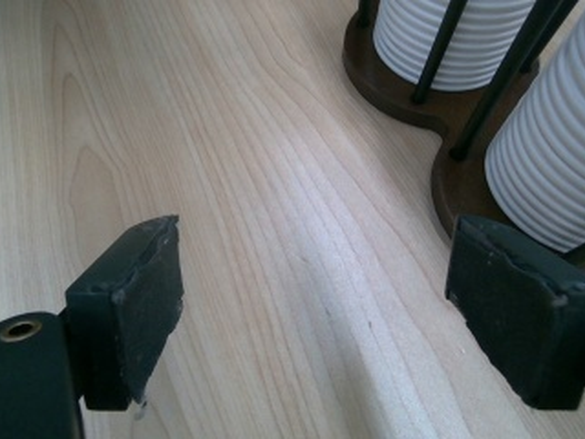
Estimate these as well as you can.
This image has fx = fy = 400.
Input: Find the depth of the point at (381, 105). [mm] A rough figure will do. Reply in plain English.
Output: The range from the camera to the point at (381, 105) is 212 millimeters.
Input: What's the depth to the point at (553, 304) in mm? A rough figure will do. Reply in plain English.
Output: Looking through the camera, the point at (553, 304) is about 65 millimeters away.
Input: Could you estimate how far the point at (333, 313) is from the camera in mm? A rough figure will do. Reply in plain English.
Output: The point at (333, 313) sits 165 millimeters from the camera.
